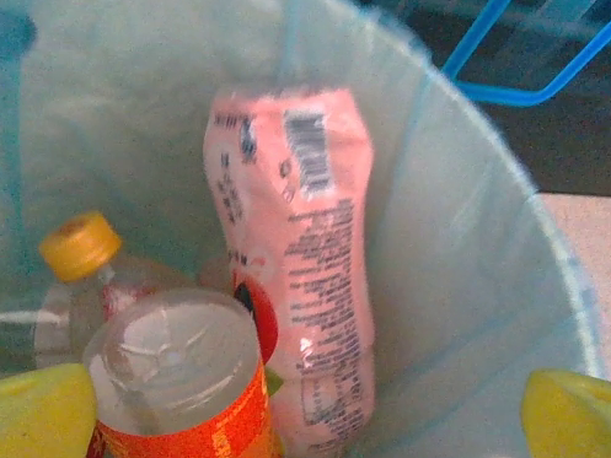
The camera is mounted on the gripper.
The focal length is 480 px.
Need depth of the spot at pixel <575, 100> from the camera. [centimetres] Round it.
About 47 cm
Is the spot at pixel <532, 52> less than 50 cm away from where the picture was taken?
Yes
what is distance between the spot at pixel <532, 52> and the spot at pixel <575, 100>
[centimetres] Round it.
About 10 cm
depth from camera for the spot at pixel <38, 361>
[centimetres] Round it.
About 22 cm
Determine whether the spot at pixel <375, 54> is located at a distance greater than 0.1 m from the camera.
Yes
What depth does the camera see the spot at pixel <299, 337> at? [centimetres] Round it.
About 20 cm
